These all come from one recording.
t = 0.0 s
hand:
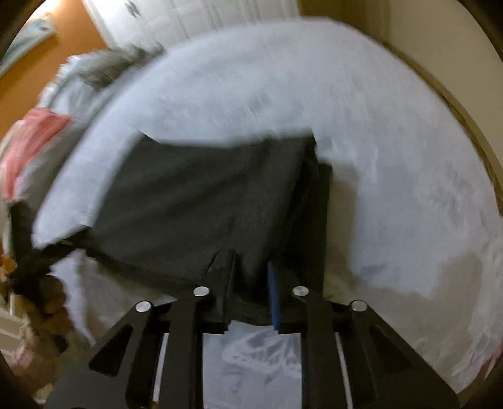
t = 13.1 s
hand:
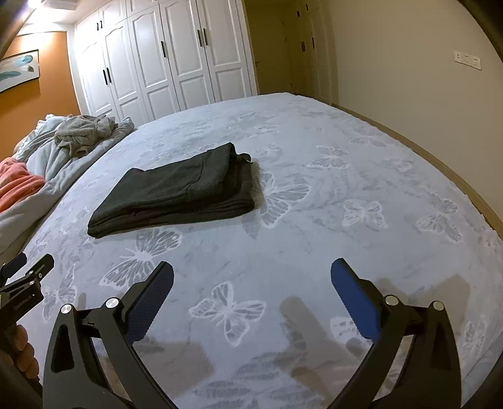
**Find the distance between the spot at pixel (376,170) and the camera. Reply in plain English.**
I'd estimate 31.5 centimeters.

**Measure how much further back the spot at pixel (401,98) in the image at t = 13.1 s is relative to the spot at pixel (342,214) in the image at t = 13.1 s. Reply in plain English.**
92.4 centimeters farther.

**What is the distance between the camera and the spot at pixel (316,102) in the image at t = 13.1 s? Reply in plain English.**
It's 89.1 centimeters away.

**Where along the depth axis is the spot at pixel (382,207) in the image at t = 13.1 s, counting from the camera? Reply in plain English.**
I'd say 23.6 centimeters.

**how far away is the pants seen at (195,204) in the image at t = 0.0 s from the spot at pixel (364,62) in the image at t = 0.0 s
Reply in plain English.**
~54.8 centimeters

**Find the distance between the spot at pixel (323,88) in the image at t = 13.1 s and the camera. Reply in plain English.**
Looks like 256.9 centimeters.

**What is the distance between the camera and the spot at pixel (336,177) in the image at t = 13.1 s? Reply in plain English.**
The spot at pixel (336,177) in the image at t = 13.1 s sits about 31.3 centimeters away.

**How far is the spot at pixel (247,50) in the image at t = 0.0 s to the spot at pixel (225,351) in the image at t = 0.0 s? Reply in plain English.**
I get 79.6 centimeters.

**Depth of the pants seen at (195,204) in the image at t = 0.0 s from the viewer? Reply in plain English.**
17.3 centimeters or so.

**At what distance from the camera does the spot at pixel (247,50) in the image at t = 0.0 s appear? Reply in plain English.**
I'd say 53.1 centimeters.

